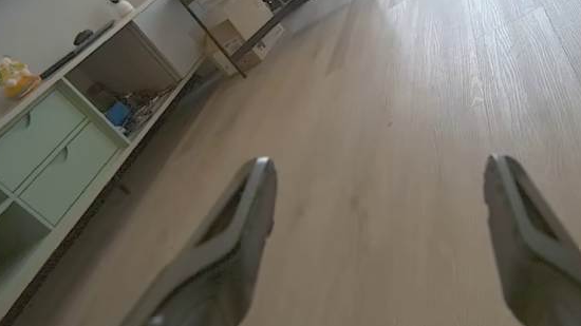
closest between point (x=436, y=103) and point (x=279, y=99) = Point (x=436, y=103)
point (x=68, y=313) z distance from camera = 1.76m
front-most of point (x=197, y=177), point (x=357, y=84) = Point (x=357, y=84)
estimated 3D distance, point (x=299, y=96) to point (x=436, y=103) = 0.76m
